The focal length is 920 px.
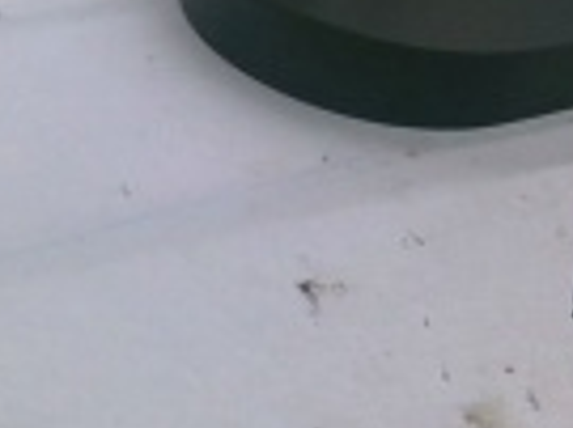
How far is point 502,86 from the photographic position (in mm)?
309

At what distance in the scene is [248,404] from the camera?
20.9cm

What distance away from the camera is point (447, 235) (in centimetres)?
26.9

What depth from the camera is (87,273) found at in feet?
0.75

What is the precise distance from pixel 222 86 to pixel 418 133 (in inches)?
2.58

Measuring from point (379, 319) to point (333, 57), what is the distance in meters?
0.09

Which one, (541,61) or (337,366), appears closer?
(337,366)

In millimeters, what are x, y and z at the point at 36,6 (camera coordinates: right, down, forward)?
(-90, -75, 321)

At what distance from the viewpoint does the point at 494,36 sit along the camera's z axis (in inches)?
14.69

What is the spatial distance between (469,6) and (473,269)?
0.17 metres

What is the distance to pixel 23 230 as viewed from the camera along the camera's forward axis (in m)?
0.23

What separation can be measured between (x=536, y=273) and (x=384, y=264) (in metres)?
0.04

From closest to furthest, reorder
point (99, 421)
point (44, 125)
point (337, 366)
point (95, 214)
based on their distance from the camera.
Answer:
1. point (99, 421)
2. point (337, 366)
3. point (95, 214)
4. point (44, 125)

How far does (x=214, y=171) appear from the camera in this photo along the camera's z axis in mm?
270

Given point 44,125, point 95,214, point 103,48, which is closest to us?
point 95,214

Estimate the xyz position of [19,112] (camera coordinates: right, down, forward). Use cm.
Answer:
(-8.1, -3.1, 27.2)

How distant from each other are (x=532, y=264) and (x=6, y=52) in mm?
176

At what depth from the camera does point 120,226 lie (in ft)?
0.80

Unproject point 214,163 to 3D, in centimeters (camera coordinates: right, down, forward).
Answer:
(-2.2, -1.5, 27.3)

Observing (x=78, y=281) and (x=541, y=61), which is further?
(x=541, y=61)

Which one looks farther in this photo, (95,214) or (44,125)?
(44,125)

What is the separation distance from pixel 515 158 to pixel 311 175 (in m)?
0.07

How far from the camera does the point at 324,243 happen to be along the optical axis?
256mm
